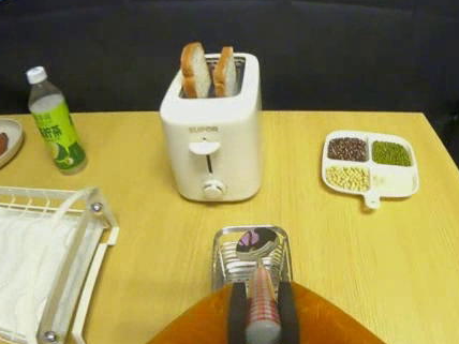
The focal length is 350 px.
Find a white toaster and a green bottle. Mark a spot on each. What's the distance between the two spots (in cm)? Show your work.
White toaster: at (211, 126), depth ~ 41.1 cm
Green bottle: at (45, 94), depth ~ 46.2 cm
Offset across the image ~ 28.5 cm
Depth offset = 46.2 - 41.1 = 5.1 cm
Distance = sqrt(offset across the image**2 + depth offset**2) = sqrt(28.5**2 + 5.1**2) = 29.0 cm
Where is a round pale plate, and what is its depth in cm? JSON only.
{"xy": [6, 124], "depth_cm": 64.6}
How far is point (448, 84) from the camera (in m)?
0.83
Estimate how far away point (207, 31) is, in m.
0.69
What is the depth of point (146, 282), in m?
0.38
